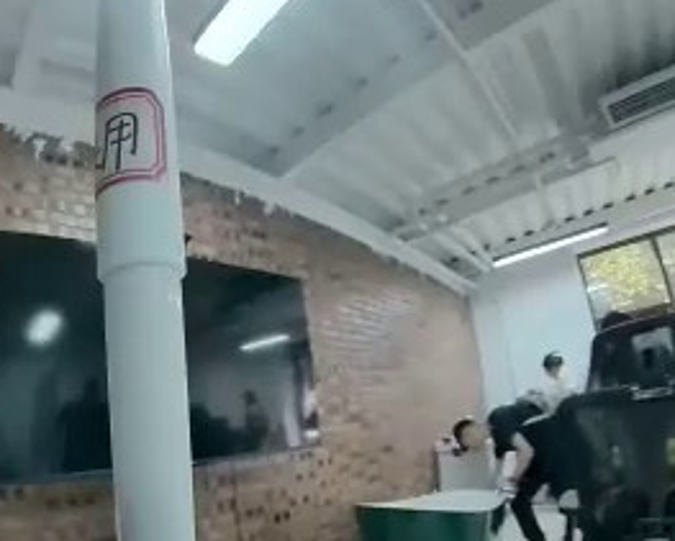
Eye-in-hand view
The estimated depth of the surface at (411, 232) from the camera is 454.0 cm.
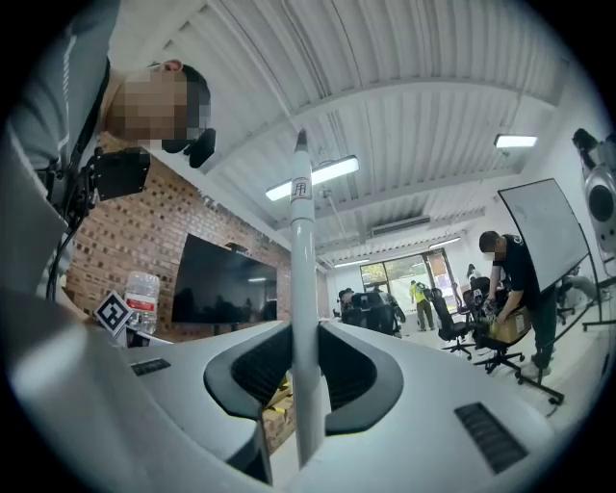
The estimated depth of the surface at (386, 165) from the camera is 217.5 cm.
